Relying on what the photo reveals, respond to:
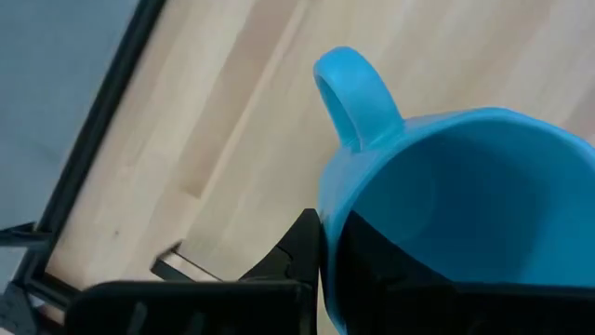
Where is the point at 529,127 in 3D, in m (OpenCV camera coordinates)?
(0.066, -0.012, 0.086)

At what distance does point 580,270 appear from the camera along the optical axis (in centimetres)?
10.0

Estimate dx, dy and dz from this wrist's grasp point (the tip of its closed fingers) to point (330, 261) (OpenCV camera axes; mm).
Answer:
(-2, 5, -29)

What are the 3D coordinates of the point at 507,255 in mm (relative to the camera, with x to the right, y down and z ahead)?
(83, 34, 120)

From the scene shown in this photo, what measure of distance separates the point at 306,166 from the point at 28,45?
3.864 ft

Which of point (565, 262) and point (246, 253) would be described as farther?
point (246, 253)

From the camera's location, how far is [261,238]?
8.99 inches

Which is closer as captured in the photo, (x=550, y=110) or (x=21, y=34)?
(x=550, y=110)

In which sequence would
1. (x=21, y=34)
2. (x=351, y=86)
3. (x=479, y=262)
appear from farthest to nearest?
(x=21, y=34) → (x=479, y=262) → (x=351, y=86)

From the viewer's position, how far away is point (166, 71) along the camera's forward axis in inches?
14.56

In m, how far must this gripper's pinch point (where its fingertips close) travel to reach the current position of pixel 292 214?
0.118

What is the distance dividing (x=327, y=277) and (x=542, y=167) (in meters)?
0.084

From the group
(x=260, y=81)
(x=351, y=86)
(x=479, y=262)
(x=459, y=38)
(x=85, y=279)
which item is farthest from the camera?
(x=85, y=279)

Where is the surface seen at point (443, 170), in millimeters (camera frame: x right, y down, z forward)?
(67, 0, 139)

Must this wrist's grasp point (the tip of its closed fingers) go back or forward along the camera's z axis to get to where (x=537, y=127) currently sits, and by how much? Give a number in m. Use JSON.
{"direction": "back", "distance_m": 0.025}

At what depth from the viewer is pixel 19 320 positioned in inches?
15.32

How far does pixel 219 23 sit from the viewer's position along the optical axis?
14.25 inches

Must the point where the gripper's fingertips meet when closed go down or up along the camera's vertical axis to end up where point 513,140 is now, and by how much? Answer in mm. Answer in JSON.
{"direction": "up", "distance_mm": 29}

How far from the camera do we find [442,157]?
0.448 feet

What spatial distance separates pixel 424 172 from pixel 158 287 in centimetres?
13.4

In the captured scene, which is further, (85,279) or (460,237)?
(85,279)

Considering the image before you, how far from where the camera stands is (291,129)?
222 mm

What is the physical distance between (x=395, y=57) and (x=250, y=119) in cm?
11.4

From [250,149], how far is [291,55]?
0.247 ft

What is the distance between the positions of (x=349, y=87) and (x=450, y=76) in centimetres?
15.5

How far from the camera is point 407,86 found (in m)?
0.214

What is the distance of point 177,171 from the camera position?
379 millimetres
